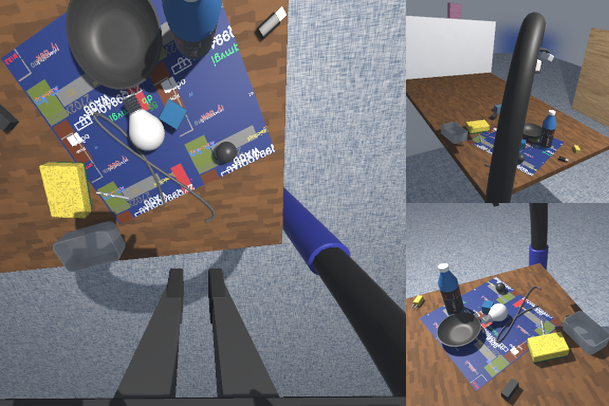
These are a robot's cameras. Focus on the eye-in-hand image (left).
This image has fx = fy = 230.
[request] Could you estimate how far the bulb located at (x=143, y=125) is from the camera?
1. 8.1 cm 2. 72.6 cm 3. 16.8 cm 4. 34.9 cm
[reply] 4. 34.9 cm
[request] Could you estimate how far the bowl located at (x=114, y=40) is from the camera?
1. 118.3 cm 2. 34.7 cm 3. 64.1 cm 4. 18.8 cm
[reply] 2. 34.7 cm
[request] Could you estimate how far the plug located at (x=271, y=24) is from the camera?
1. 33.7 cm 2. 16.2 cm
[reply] 1. 33.7 cm
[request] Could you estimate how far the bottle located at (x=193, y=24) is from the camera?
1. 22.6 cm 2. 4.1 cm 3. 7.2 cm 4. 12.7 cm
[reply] 1. 22.6 cm
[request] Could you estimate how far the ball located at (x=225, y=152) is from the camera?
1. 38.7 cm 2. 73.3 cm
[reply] 1. 38.7 cm
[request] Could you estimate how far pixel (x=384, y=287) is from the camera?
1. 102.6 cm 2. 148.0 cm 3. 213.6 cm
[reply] 2. 148.0 cm
